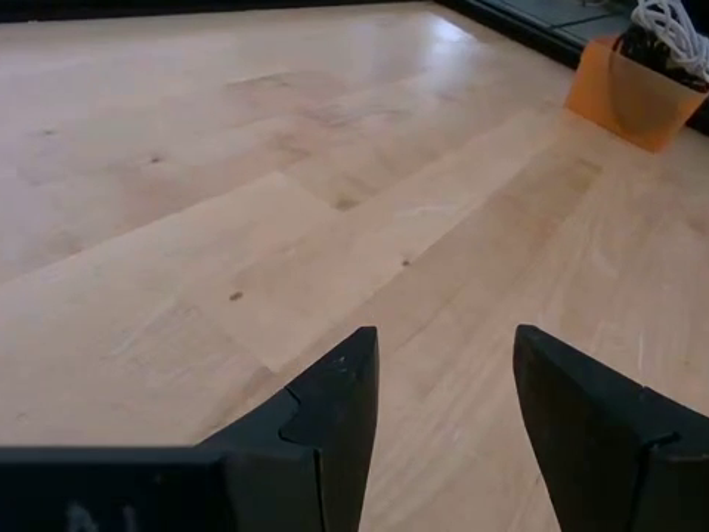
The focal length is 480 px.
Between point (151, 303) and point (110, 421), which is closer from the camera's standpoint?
point (110, 421)

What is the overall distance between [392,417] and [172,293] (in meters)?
0.099

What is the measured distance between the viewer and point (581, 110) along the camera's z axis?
48.3 cm

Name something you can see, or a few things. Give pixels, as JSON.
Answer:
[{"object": "coiled white cable", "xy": [678, 27]}]

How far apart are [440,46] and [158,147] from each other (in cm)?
39.2

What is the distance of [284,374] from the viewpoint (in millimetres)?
179

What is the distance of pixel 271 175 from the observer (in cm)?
27.3

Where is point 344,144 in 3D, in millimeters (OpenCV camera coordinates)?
(-6, -81, 320)

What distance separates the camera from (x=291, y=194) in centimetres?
26.4

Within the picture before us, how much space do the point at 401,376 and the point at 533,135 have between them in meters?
0.314

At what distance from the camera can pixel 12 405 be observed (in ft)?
0.493

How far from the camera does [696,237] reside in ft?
1.147

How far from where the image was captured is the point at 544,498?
16.2 cm

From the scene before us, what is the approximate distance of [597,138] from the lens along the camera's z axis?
45.6cm

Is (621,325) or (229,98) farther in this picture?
(229,98)

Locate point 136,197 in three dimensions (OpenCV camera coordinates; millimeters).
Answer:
(-101, -32, 232)

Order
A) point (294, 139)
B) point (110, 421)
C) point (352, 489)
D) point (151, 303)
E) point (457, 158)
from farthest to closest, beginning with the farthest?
point (457, 158) → point (294, 139) → point (151, 303) → point (110, 421) → point (352, 489)

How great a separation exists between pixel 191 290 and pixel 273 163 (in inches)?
4.36
